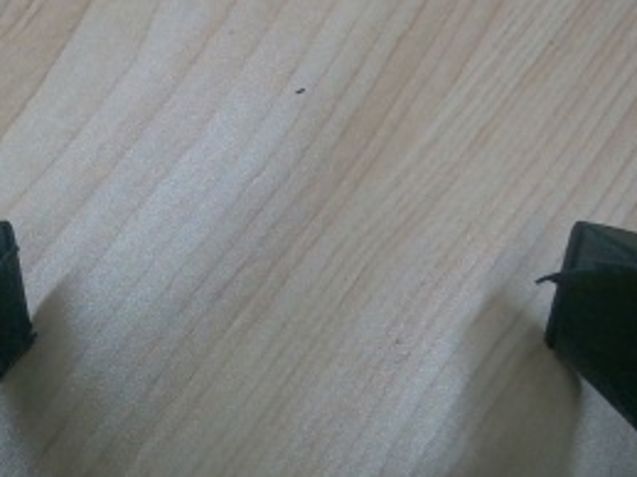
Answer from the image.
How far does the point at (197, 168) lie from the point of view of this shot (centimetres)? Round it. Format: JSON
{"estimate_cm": 11}
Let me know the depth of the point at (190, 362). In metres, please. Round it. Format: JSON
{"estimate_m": 0.09}
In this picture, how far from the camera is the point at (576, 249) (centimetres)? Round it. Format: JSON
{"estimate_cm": 9}
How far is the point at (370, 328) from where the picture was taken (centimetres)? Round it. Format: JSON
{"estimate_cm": 10}
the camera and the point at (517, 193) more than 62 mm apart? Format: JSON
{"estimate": true}
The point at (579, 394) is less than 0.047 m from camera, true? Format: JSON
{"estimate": false}
